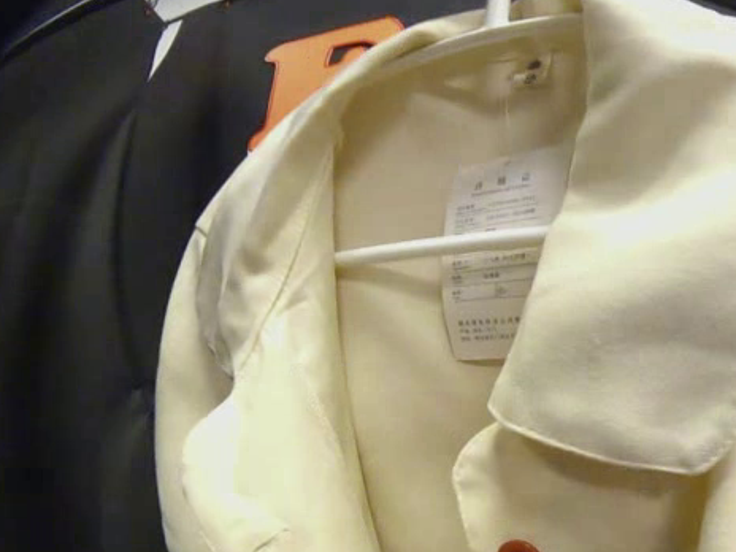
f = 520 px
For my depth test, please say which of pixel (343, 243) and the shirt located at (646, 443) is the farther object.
pixel (343, 243)
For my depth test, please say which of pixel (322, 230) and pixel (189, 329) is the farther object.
pixel (189, 329)
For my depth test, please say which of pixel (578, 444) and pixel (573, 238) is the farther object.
pixel (573, 238)
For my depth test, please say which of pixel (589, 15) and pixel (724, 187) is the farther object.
pixel (589, 15)
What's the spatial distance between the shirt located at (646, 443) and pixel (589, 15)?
144mm
